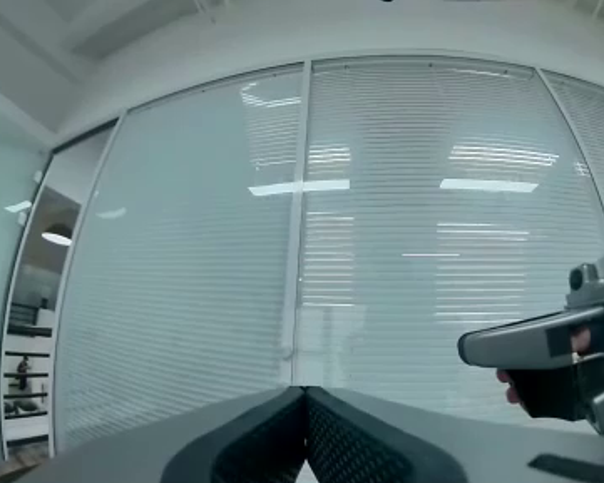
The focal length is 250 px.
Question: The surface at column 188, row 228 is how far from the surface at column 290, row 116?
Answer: Roughly 58 centimetres in a straight line.

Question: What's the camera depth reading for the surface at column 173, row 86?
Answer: 120 centimetres.

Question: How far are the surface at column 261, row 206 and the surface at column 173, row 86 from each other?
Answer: It comes to 101 centimetres.

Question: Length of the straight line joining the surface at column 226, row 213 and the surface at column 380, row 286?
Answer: About 56 centimetres, straight-line.

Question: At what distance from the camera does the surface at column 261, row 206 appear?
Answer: Close to 83 centimetres.

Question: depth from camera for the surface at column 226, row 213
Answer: Depth: 85 centimetres.

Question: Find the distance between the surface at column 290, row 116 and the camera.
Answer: That's 96 centimetres.

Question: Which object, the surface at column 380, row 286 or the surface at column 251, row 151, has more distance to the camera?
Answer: The farther one is the surface at column 251, row 151.

